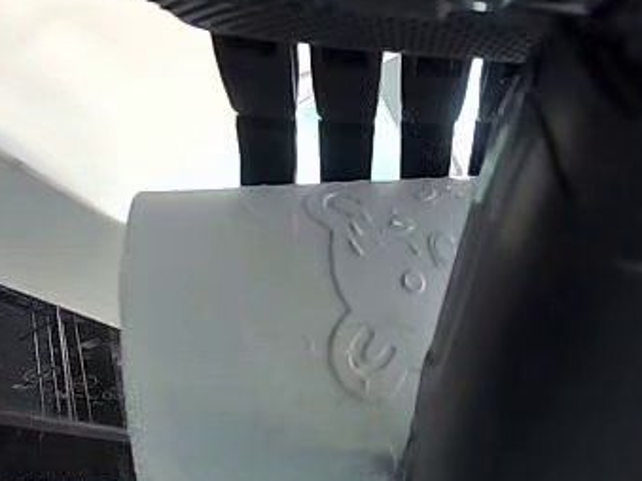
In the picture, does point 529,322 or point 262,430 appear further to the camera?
point 262,430

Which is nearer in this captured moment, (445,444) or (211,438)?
(445,444)

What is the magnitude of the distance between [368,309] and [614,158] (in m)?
0.068

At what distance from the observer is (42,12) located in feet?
0.676

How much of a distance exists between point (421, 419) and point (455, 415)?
0.40 inches

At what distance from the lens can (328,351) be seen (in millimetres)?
108

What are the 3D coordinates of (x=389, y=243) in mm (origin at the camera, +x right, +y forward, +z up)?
(14, 115, -1)

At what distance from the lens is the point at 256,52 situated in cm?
11.2

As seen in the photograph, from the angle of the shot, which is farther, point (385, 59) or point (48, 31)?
point (48, 31)

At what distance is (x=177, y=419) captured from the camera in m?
0.106

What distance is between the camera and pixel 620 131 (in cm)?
4.7

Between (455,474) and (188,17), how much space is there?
6.6 cm

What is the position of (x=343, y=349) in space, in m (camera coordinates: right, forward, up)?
(0.004, 0.108, -0.020)

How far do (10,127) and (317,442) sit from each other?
14.8 centimetres

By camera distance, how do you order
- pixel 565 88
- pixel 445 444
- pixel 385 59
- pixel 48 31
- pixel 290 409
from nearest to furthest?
pixel 565 88 < pixel 445 444 < pixel 290 409 < pixel 385 59 < pixel 48 31

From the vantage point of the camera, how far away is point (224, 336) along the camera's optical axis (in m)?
0.110

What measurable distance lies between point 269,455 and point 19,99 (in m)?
0.151

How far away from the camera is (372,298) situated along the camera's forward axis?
112 millimetres

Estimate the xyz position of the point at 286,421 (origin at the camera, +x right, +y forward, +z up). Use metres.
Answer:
(-0.005, 0.105, -0.031)

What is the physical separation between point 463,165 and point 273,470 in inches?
2.96

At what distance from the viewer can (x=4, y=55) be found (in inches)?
7.82

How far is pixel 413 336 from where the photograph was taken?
0.353 ft

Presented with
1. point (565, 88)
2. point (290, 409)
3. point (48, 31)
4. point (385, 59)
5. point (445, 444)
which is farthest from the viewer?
point (48, 31)
